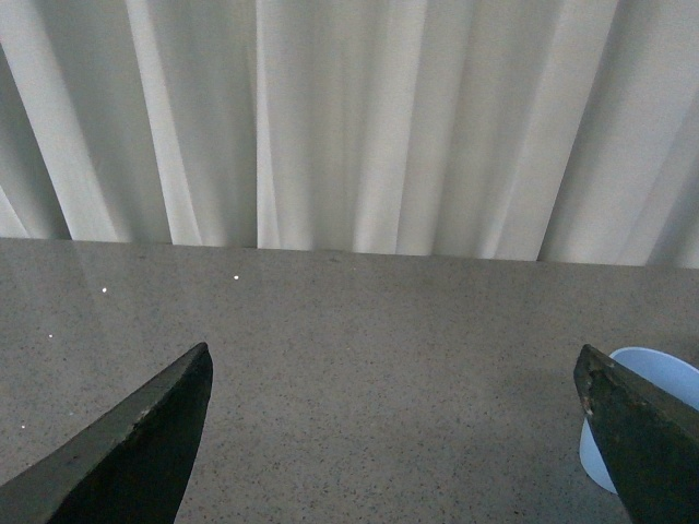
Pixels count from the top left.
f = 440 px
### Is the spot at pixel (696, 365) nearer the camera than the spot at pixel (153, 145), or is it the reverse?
the spot at pixel (696, 365)

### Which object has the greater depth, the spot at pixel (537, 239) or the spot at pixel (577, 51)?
the spot at pixel (537, 239)

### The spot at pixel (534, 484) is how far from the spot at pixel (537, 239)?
397 mm

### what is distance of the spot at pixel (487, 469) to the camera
365 mm

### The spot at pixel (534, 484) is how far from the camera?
355 mm

